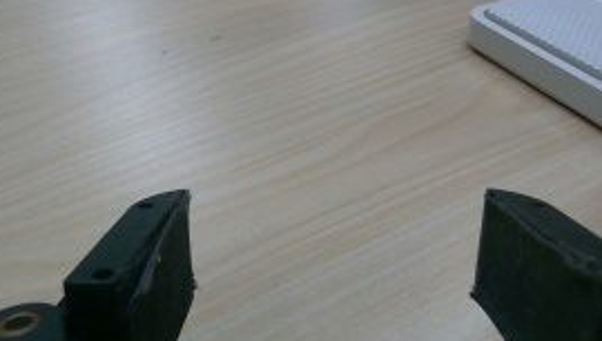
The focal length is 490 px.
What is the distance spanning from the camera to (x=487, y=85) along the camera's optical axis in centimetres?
24.8

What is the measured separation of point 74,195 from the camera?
0.20 metres

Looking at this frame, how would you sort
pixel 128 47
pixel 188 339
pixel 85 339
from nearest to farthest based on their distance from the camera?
1. pixel 85 339
2. pixel 188 339
3. pixel 128 47

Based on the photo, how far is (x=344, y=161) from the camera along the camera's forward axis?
8.29 inches

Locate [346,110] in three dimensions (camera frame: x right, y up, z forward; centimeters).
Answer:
(2.2, 2.9, 23.9)

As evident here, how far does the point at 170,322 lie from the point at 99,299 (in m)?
0.02

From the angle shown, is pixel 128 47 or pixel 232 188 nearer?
pixel 232 188

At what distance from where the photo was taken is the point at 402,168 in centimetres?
20.6

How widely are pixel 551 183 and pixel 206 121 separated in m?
0.16

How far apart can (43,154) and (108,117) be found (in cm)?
3.6

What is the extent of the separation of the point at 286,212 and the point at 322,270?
0.03 m

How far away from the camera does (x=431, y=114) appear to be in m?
0.23

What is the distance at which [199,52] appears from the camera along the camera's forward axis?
291mm

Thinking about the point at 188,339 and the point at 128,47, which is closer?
the point at 188,339

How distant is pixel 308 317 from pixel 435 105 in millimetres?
131

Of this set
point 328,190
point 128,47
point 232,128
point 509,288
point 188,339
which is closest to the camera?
point 509,288

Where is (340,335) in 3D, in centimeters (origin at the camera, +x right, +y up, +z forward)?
(1.2, -5.1, 14.9)

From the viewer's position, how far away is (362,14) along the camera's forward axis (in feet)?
1.04

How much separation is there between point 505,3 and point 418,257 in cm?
17.5

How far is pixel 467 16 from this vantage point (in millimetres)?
307

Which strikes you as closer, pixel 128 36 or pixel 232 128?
pixel 232 128

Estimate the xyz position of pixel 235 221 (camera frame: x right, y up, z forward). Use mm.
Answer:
(-26, -20, 187)

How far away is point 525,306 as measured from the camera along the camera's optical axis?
0.08 meters
